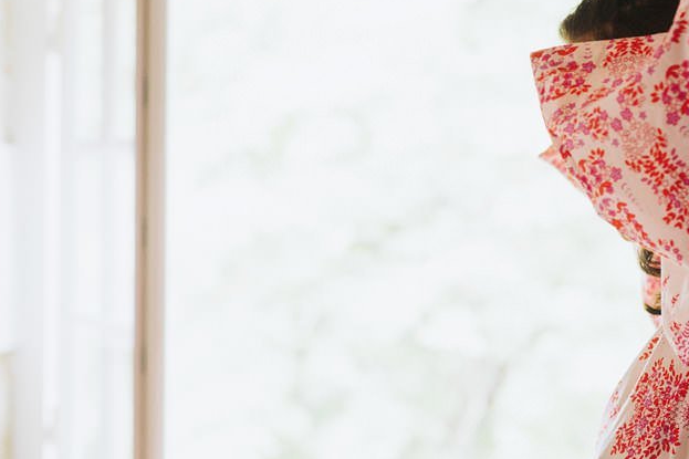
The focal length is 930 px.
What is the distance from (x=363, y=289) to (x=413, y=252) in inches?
11.3

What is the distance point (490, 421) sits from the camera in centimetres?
457

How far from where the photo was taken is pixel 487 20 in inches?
167

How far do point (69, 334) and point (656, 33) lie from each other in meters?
1.49

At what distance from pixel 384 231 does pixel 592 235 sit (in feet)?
3.16

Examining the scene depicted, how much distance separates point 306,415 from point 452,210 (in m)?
1.21

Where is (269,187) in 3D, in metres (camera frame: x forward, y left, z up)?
(4.33, 0.34, 0.20)

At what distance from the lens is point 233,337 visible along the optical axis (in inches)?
176

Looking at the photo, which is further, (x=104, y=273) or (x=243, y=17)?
(x=243, y=17)

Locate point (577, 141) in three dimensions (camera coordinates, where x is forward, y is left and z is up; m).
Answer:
(0.78, -0.20, 0.08)

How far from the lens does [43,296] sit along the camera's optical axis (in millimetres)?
2087

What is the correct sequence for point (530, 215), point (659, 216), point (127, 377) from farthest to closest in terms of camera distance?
point (530, 215) → point (127, 377) → point (659, 216)

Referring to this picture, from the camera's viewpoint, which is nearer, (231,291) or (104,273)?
(104,273)

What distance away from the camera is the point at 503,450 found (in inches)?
179

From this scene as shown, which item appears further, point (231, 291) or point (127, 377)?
point (231, 291)

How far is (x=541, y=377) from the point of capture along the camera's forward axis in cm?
445

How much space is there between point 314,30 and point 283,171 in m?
0.67

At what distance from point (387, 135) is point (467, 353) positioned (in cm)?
110

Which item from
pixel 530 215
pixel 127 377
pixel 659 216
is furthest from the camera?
pixel 530 215

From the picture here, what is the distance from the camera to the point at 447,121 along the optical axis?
4142mm

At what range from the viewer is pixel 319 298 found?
14.4 ft

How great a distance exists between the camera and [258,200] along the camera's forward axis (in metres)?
4.33

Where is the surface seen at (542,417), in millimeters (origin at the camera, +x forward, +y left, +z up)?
(4481, -960, -908)
